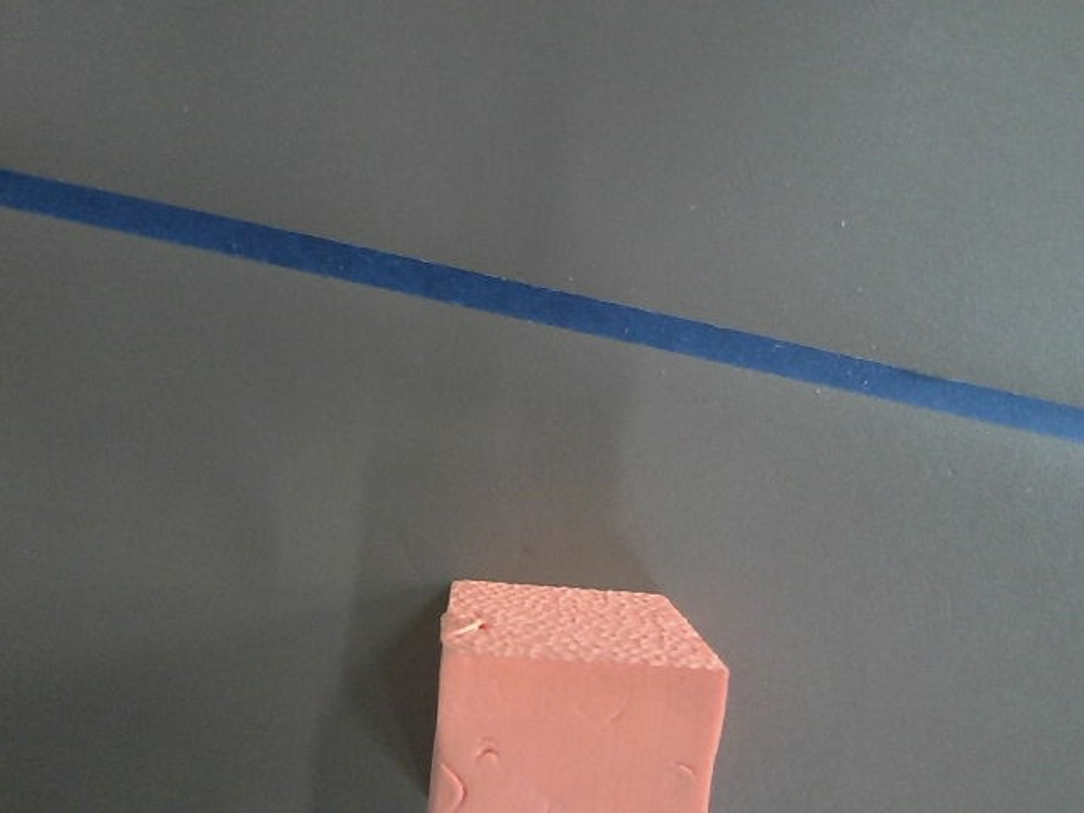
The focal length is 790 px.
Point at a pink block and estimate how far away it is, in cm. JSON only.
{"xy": [585, 695], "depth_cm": 16.0}
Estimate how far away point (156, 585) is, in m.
0.210
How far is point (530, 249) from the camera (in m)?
0.216
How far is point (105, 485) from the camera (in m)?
0.209
